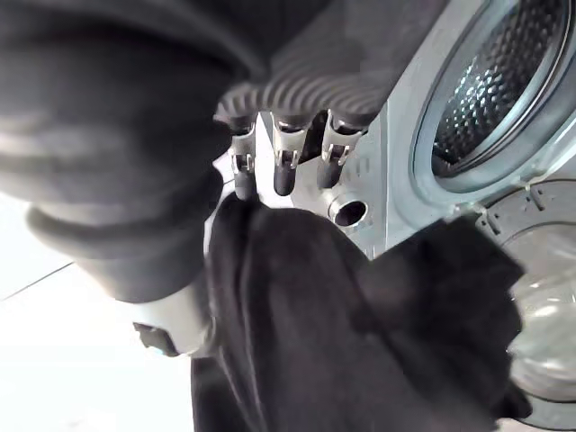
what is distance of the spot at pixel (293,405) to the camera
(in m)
Maybe 0.12 metres.
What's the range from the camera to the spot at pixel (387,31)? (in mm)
64 millimetres from the camera.
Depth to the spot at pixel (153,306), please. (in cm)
Approximately 8 centimetres.
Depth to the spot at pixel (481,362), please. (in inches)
Its depth is about 4 inches.
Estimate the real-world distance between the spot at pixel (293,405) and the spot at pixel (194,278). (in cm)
About 8 centimetres, straight-line.
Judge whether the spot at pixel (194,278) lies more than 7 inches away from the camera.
No
